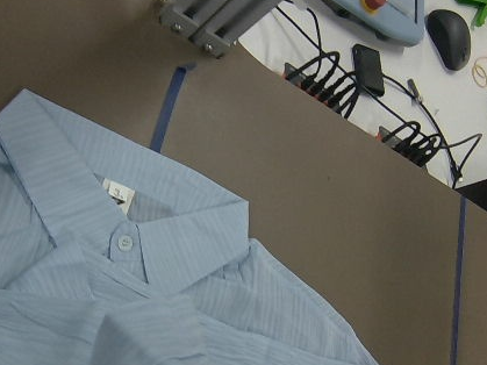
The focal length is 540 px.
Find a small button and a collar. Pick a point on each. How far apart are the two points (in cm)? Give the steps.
Small button: pixel (123, 242), depth: about 39.9 cm
Collar: pixel (59, 150), depth: about 38.4 cm
Difference in the image plane: about 7.8 cm
Depth difference = 39.9 - 38.4 = 1.5 cm
Straight-line distance = sqrt(difference in the image plane^2 + depth difference^2) = sqrt(7.8^2 + 1.5^2) = 7.9 cm
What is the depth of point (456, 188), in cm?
85.3
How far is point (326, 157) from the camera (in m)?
0.544
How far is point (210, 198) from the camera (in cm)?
45.1
